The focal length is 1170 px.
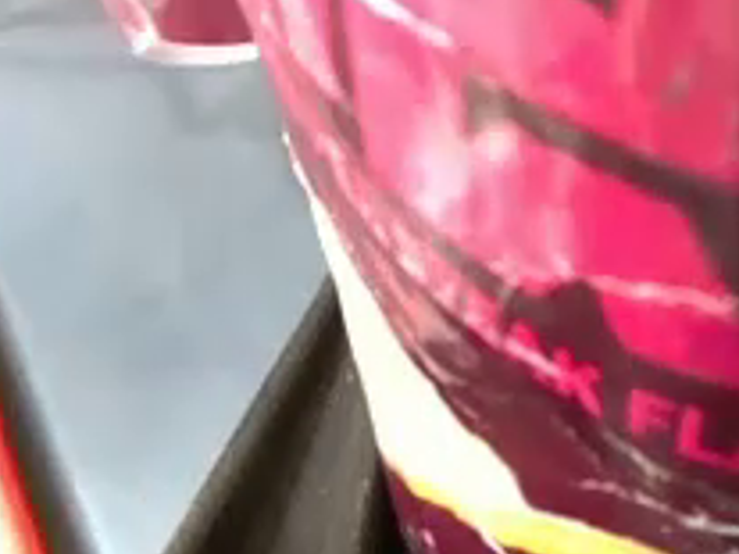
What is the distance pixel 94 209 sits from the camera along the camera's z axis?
1.015 feet

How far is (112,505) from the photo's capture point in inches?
10.02

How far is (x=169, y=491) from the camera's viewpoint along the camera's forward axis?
253 millimetres

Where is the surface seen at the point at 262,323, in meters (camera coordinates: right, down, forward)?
(-0.023, 0.011, 0.275)

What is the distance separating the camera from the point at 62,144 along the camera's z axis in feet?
1.073

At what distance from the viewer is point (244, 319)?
0.907 feet

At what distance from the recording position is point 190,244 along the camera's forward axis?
0.295 metres

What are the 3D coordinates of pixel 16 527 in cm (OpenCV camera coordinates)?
(-7.0, 5.2, 25.6)

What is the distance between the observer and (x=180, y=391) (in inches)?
10.58

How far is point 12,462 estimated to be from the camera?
0.879ft

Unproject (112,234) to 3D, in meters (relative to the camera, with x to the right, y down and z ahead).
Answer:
(-0.061, -0.010, 0.303)

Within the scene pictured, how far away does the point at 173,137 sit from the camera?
320 millimetres
